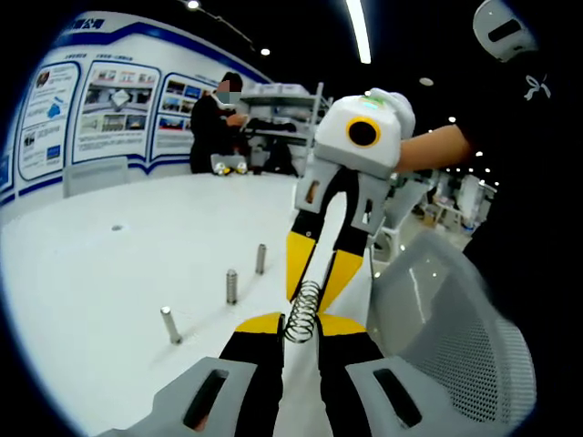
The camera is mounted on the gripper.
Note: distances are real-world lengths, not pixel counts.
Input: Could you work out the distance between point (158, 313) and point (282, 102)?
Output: 118.1 inches
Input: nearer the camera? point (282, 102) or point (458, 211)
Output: point (282, 102)
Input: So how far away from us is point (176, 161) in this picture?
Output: 80.8 inches
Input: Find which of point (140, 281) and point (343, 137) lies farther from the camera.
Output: point (140, 281)
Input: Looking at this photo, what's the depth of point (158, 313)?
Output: 7.7 inches
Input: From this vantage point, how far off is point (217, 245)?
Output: 16.1 inches
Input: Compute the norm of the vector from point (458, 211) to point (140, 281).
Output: 229.9 inches
